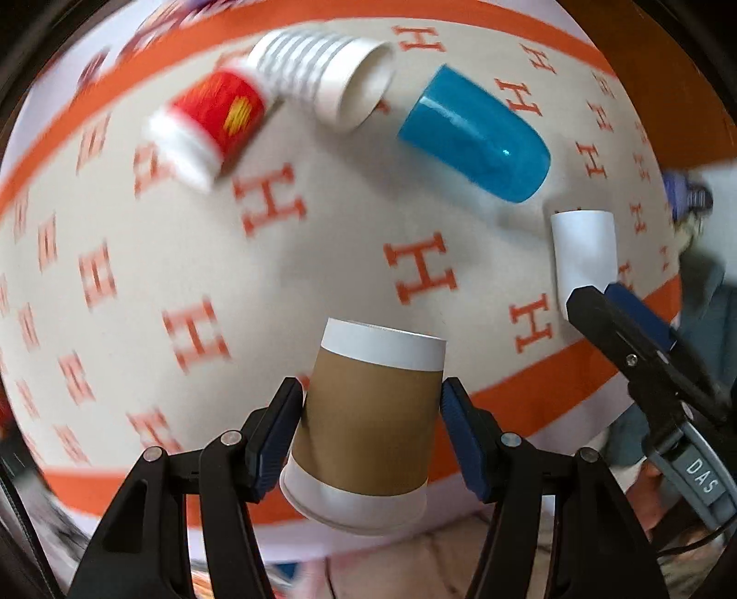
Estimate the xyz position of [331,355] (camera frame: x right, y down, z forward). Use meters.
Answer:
(-0.013, 0.015, 0.102)

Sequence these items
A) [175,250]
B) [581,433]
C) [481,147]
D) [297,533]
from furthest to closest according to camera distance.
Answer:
[581,433] > [297,533] > [175,250] > [481,147]

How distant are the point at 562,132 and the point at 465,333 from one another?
0.815 feet

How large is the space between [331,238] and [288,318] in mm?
61

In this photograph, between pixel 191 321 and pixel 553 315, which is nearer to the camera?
pixel 191 321

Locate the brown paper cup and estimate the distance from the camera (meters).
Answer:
(368, 424), 0.093 meters

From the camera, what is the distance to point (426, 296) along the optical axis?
198mm

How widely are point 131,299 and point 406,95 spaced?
0.274 meters

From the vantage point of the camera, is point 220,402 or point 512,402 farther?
point 512,402

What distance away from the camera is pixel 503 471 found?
0.065 meters

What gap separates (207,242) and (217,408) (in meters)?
0.122

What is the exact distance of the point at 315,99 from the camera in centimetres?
13.3

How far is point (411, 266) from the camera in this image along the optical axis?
0.638 ft

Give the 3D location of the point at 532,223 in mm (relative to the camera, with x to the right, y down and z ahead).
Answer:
(143, -77, 206)

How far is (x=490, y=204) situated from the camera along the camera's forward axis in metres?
0.198

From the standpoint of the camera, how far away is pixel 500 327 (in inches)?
8.26

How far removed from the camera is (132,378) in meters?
0.170

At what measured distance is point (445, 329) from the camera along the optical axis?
203 millimetres
